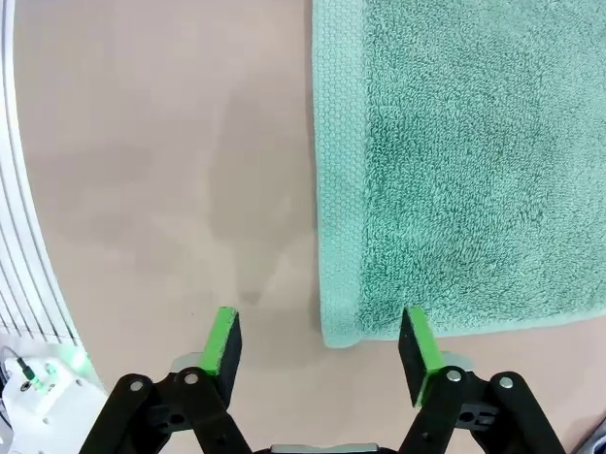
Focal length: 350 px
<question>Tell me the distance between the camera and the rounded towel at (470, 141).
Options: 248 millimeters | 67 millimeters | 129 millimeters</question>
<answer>129 millimeters</answer>
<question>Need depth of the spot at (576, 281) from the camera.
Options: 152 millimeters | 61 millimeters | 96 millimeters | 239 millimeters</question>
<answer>152 millimeters</answer>
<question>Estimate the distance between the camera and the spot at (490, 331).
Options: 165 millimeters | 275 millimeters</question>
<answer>165 millimeters</answer>
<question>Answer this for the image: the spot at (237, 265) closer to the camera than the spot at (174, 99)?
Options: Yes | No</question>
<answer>No</answer>
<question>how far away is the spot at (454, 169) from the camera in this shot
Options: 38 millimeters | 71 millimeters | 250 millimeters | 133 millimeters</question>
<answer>133 millimeters</answer>
